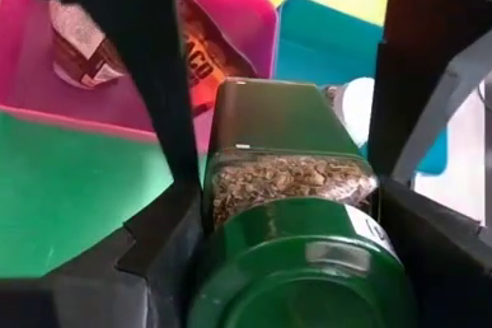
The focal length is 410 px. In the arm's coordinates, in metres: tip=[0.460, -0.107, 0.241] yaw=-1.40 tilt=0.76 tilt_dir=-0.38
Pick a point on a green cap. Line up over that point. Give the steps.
Green cap: at (295, 285)
Where the gripper would land: (290, 192)
Error right in the picture ~ -0.017 m
Error up in the picture ~ -0.019 m
Picture right, in the arm's axes = (cos(yaw), sin(yaw)) = (cos(-1.40), sin(-1.40)) = (0.170, -0.985)
Picture up, in the arm's axes = (-sin(yaw), cos(yaw)) = (0.985, 0.170)
Move = error right * picture right + error up * picture up = -0.017 * (0.170, -0.985) + (-0.019) * (0.985, 0.170) = (-0.022, 0.014) m
Target = tip + move = (0.460, -0.107) + (-0.022, 0.014) = (0.438, -0.093) m
Length of the move = sqrt((-0.022)**2 + 0.014**2) = 0.026 m
Lined up to begin with (within 0.02 m)? 0.026 >= 0.02, so no
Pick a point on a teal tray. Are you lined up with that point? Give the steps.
Teal tray: at (321, 32)
Where the gripper would land: (290, 192)
Error right in the picture ~ 0.151 m
Error up in the picture ~ 0.170 m
Picture right, in the arm's axes = (cos(yaw), sin(yaw)) = (cos(-1.40), sin(-1.40)) = (0.170, -0.985)
Picture up, in the arm's axes = (-sin(yaw), cos(yaw)) = (0.985, 0.170)
Move = error right * picture right + error up * picture up = 0.151 * (0.170, -0.985) + 0.170 * (0.985, 0.170) = (0.193, -0.120) m
Target = tip + move = (0.460, -0.107) + (0.193, -0.120) = (0.653, -0.227) m
Length of the move = sqrt(0.193**2 + (-0.120)**2) = 0.227 m
Lined up (within 0.02 m)? 0.227 >= 0.02, so no
